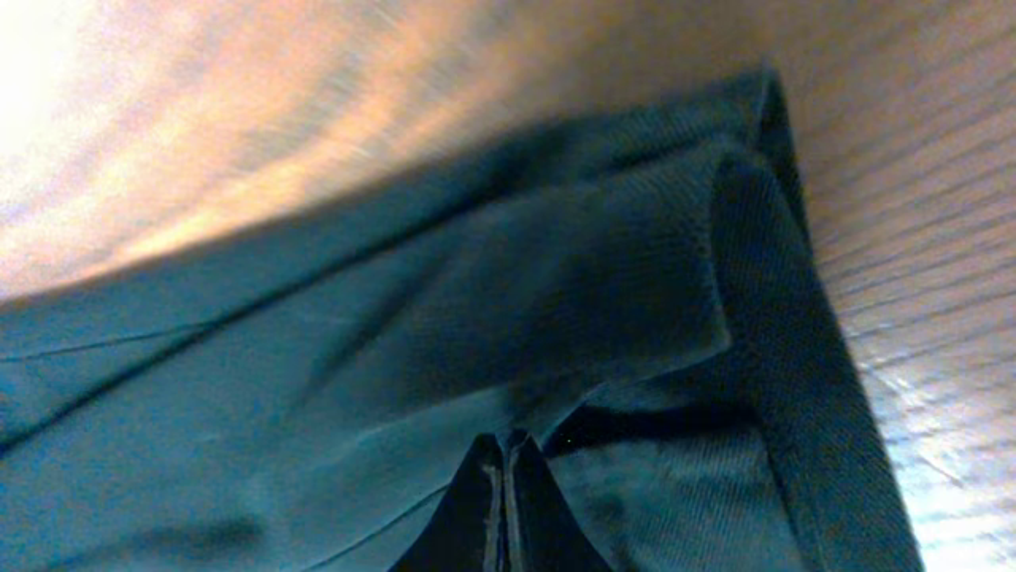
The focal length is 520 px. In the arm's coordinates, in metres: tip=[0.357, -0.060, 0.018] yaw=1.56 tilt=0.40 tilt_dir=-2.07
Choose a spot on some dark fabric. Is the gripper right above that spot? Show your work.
Dark fabric: at (562, 293)
Where the gripper would land: (538, 416)
Offset right in the image ~ 0.005 m
Offset up in the image ~ 0.029 m
Image right, in the arm's axes = (cos(yaw), sin(yaw)) = (cos(1.56), sin(1.56)) = (0.011, 1.000)
Image up, in the arm's axes = (-sin(yaw), cos(yaw)) = (-1.000, 0.011)
Move = offset right * image right + offset up * image up = 0.005 * (0.011, 1.000) + 0.029 * (-1.000, 0.011) = (-0.029, 0.005) m
New position = tip + move = (0.357, -0.060) + (-0.029, 0.005) = (0.328, -0.055) m
Length of the move = sqrt((-0.029)**2 + 0.005**2) = 0.029 m
Lined up (within 0.02 m)? 0.029 >= 0.02, so no
